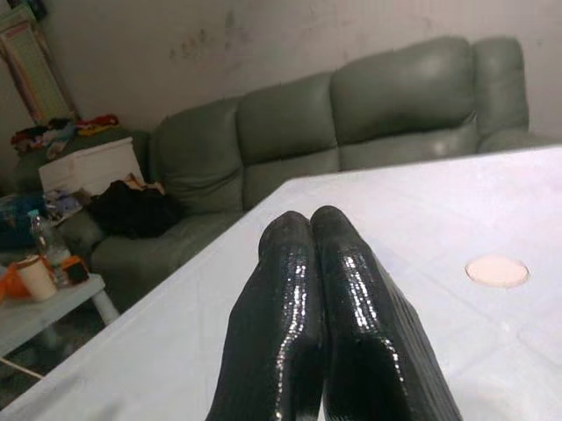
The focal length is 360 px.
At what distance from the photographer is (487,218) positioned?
1.348ft

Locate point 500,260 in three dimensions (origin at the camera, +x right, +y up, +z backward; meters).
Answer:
(0.204, -0.050, -0.330)

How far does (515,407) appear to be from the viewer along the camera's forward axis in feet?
0.65

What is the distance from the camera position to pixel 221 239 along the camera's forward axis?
22.22 inches

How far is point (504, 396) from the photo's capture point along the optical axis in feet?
0.68

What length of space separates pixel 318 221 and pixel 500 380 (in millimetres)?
204

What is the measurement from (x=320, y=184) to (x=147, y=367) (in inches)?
20.96

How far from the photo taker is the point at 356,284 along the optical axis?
0.212ft

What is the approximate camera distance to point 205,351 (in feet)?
1.00

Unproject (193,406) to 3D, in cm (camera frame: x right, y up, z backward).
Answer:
(-6.1, -14.2, -25.1)

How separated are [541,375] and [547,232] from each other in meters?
0.19

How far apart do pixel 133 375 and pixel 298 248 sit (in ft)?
0.97

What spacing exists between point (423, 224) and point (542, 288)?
0.16 metres

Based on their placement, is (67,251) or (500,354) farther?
(67,251)

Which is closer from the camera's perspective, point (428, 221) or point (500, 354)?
point (500, 354)

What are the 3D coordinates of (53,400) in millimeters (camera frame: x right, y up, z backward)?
(-188, -162, -298)

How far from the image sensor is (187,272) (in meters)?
0.47

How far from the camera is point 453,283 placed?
0.32m

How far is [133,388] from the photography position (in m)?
0.29

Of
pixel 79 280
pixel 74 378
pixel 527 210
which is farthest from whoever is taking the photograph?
pixel 79 280

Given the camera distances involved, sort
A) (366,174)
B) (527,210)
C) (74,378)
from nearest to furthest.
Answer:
(74,378), (527,210), (366,174)

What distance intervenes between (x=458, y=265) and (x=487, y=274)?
0.03m
